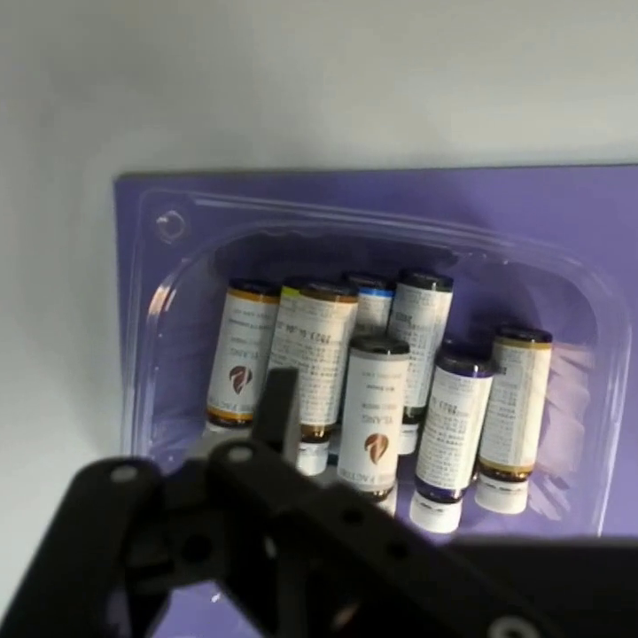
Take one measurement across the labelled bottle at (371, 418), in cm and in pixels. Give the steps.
Real size ≈ 2.4 cm
Opposite edges: (342, 416), (401, 421)
Size in the image = √((401 − 342)² + (421 − 416)²) = 59 px
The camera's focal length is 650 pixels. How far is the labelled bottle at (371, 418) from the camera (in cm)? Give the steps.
Distance = focal length × real size ÷ size in the image = 650 × 2.4 ÷ 59 = 26.4 cm
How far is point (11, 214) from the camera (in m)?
0.308
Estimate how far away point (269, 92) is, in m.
0.290
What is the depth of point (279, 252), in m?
0.296
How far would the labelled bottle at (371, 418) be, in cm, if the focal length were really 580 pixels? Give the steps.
Distance = focal length × real size ÷ size in the image = 580 × 2.4 ÷ 59 = 23.6 cm
